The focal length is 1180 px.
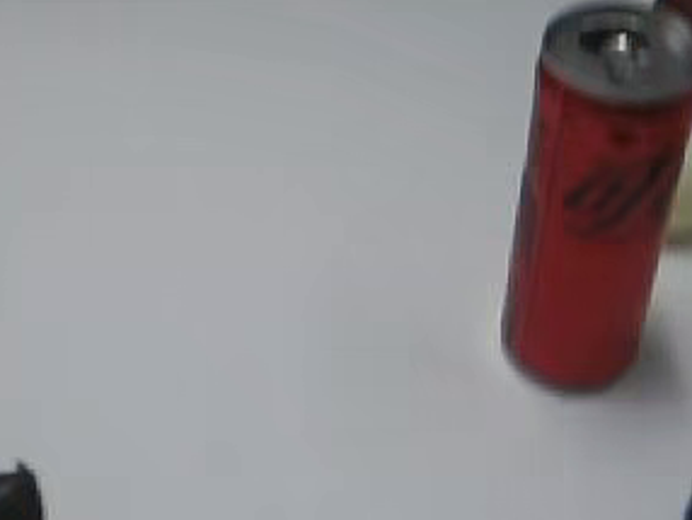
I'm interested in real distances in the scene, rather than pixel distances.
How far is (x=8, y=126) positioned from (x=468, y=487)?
29.5cm

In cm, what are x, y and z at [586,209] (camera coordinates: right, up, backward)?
(7.7, 1.6, -38.2)

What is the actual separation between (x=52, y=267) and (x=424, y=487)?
0.188 m

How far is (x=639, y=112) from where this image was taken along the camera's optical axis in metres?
0.354

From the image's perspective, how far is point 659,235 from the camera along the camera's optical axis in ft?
1.307

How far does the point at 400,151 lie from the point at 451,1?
14.1cm

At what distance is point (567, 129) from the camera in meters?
0.368

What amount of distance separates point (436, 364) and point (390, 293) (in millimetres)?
44

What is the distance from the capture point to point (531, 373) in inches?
17.41

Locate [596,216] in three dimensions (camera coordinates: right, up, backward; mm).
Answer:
(80, 14, -382)

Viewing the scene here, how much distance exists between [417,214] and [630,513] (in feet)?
0.570

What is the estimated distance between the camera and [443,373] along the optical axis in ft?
1.467

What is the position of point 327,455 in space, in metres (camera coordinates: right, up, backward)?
(-0.006, -0.069, -0.417)

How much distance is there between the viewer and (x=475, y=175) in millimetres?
542

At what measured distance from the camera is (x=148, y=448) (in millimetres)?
417

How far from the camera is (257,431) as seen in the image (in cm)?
42.4

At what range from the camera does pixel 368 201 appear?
1.734 feet

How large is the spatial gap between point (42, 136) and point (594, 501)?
311mm

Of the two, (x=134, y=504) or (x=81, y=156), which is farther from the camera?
(x=81, y=156)
